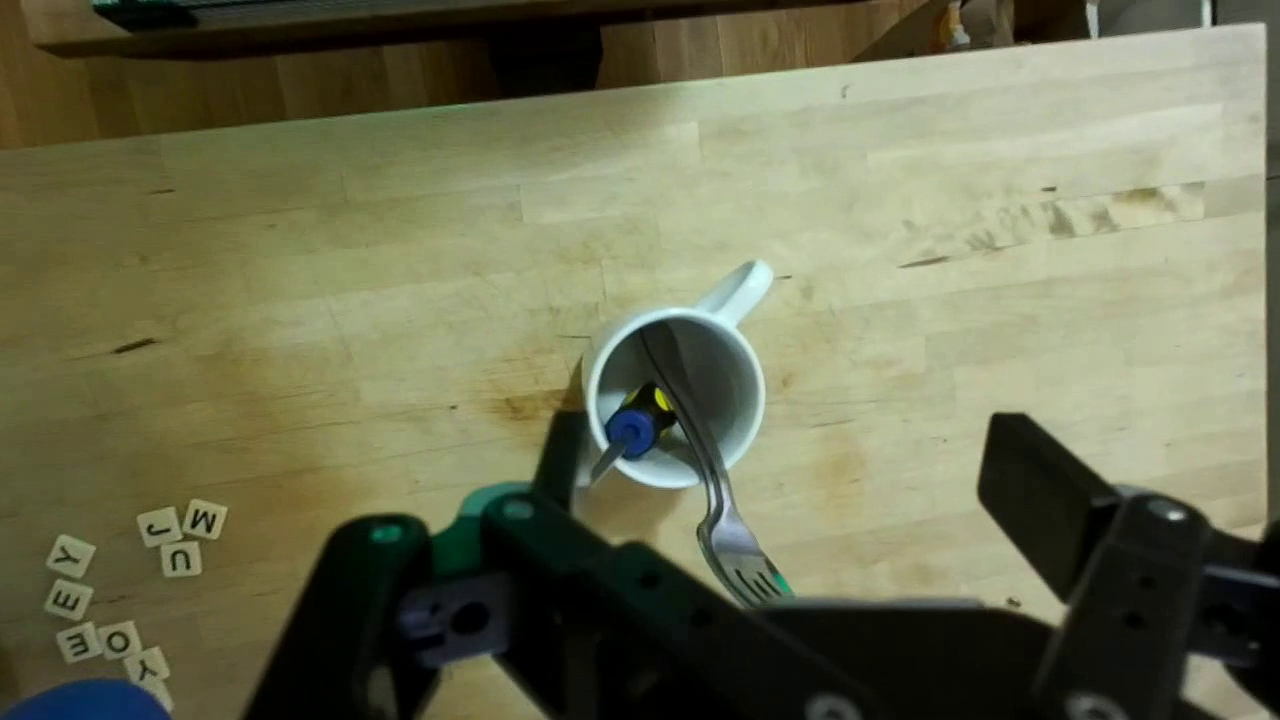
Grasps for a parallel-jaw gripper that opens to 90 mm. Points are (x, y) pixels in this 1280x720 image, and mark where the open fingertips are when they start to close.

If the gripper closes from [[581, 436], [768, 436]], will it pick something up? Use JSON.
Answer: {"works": true}

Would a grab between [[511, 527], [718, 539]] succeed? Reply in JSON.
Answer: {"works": false, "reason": "finger_hits_object"}

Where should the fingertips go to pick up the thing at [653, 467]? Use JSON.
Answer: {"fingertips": [[581, 425], [766, 422]]}

